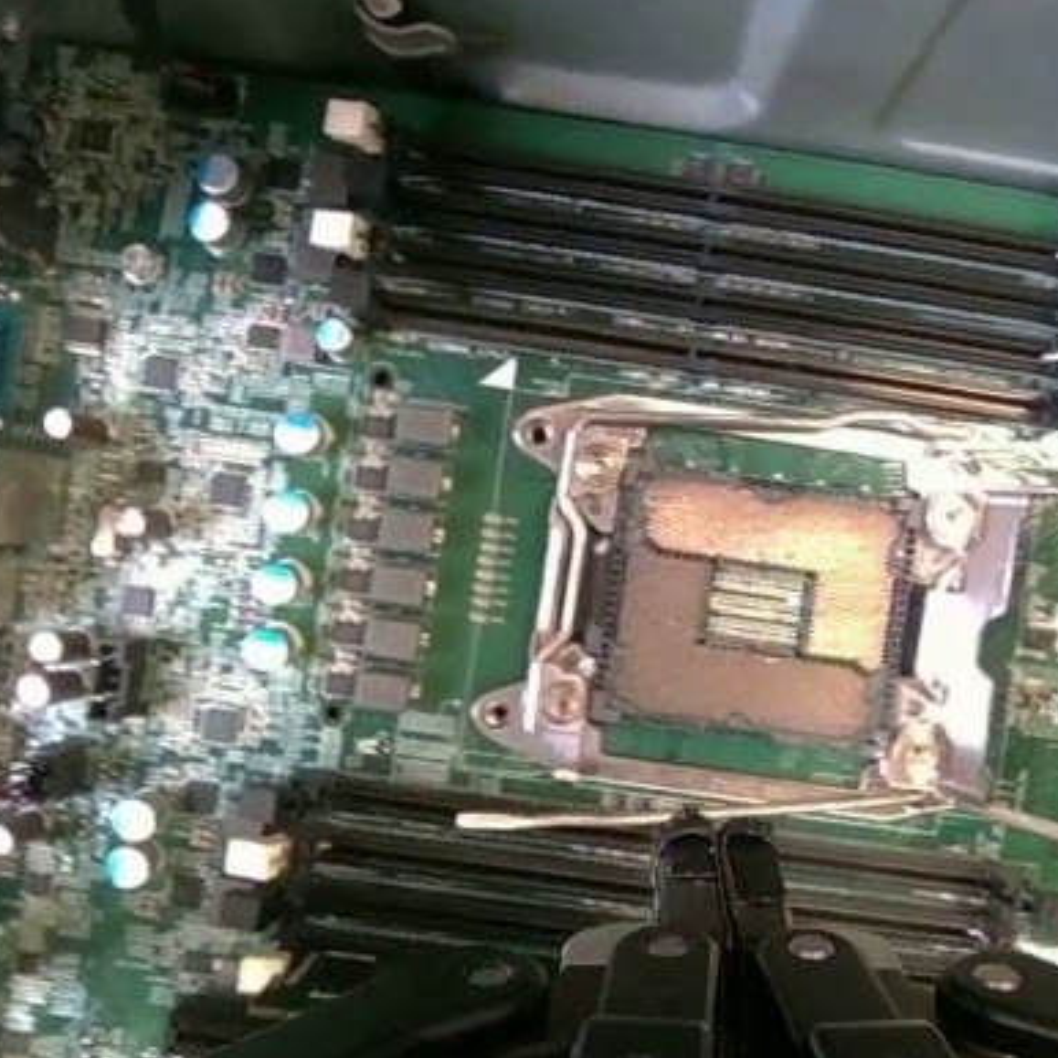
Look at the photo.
[request] Is the processor socket most distant from the right or left edge of the photo? Answer in JSON.
[reply] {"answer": "left"}
[request] Which thirds line would the processor socket have to cross the centre of the frame to reach: right or left? Answer in JSON.
[reply] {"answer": "left"}
[request] Is the motherboard at (256, 513) closer to the image's left edge than to its right edge? Answer in JSON.
[reply] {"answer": "yes"}
